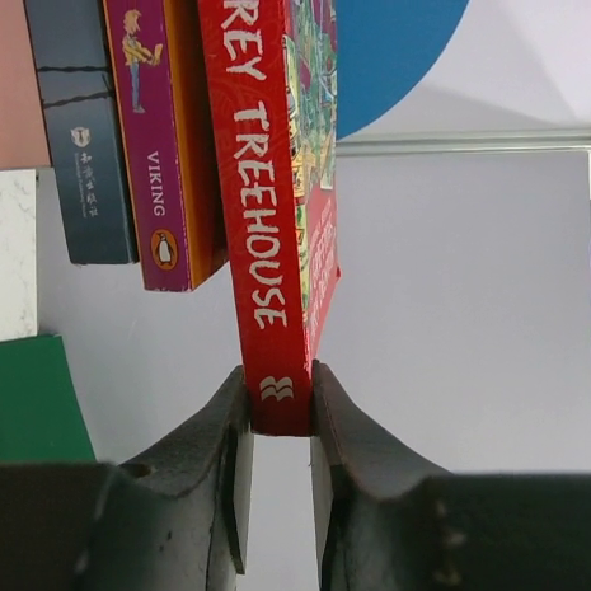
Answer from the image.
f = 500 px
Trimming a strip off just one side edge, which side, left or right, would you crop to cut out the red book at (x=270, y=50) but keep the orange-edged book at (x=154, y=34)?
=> right
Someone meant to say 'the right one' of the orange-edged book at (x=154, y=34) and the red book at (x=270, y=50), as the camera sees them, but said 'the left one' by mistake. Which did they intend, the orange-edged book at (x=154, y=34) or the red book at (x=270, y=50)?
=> the red book
